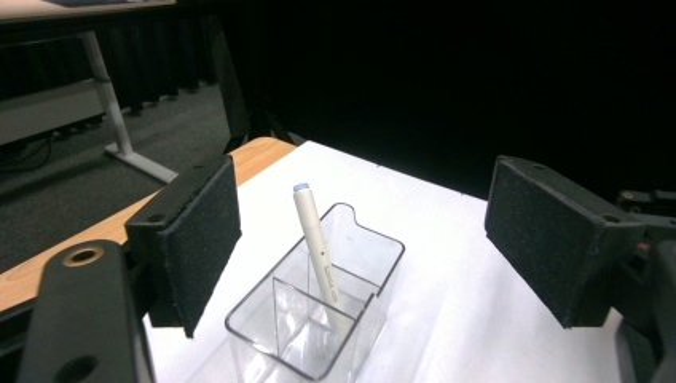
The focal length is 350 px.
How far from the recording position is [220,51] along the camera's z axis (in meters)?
1.295

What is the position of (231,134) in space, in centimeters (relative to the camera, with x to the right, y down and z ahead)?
(-43.7, -23.4, 144.6)

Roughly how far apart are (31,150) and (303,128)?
1.461 meters

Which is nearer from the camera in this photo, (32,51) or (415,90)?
(415,90)

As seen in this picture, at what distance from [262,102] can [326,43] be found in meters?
0.458

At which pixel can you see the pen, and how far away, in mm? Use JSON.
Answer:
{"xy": [314, 246], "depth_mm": 224}

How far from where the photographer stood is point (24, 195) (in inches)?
54.71

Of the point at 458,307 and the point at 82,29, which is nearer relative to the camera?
the point at 458,307

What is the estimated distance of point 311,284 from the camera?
0.802 ft

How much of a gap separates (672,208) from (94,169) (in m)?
1.884

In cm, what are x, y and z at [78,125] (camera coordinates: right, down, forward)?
(-138.7, -35.3, 184.4)

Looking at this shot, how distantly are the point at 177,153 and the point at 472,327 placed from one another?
1697 millimetres

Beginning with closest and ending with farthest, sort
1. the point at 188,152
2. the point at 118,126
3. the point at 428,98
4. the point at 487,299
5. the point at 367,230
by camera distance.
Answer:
1. the point at 367,230
2. the point at 487,299
3. the point at 428,98
4. the point at 118,126
5. the point at 188,152

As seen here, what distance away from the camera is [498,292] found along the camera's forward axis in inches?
13.14

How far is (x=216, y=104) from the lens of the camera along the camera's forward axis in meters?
2.244

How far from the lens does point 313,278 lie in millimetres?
247

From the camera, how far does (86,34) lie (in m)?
1.262

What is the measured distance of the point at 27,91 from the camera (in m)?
1.562
